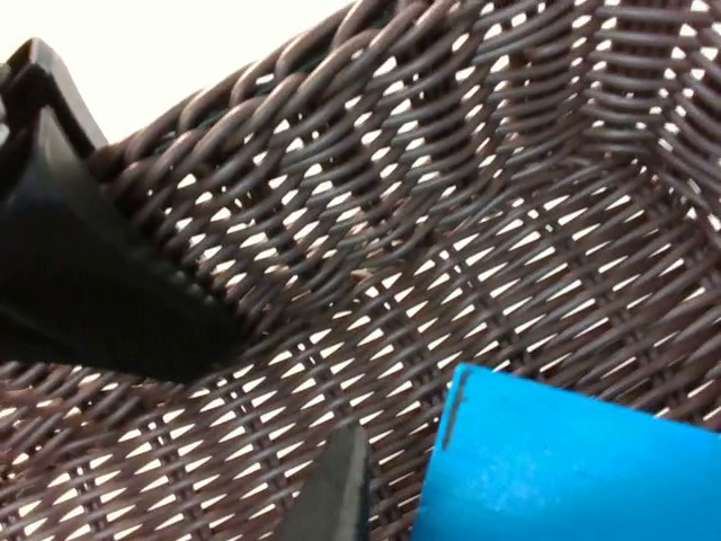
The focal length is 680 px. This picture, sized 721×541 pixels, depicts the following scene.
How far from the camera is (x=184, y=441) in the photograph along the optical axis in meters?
0.198

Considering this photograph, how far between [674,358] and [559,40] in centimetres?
8.5

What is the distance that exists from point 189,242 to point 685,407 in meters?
0.130

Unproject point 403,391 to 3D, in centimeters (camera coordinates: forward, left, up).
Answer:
(19.0, -1.2, -2.8)

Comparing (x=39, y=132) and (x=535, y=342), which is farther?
(x=535, y=342)

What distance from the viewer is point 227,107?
15.0 cm

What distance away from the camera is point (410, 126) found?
169 millimetres

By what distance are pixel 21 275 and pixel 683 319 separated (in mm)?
158

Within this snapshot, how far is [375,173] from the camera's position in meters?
0.174

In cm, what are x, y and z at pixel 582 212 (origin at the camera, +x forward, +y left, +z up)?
(19.5, -6.3, 2.2)

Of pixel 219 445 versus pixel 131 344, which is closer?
pixel 131 344

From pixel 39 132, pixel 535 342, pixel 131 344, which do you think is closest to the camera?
pixel 39 132

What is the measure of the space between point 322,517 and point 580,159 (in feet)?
0.467

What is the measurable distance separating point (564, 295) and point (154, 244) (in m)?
0.109

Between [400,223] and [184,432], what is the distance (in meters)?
0.087

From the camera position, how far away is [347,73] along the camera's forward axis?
149 mm

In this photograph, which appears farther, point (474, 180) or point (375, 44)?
point (474, 180)

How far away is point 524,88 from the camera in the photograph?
6.74 inches

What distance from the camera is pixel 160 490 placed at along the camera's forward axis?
0.195 meters

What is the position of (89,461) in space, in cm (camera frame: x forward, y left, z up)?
(20.1, 7.8, -5.0)

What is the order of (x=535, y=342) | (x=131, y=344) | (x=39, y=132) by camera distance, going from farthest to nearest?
(x=535, y=342), (x=131, y=344), (x=39, y=132)

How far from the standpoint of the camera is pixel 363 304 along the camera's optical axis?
7.84 inches

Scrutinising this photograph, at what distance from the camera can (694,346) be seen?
179 millimetres
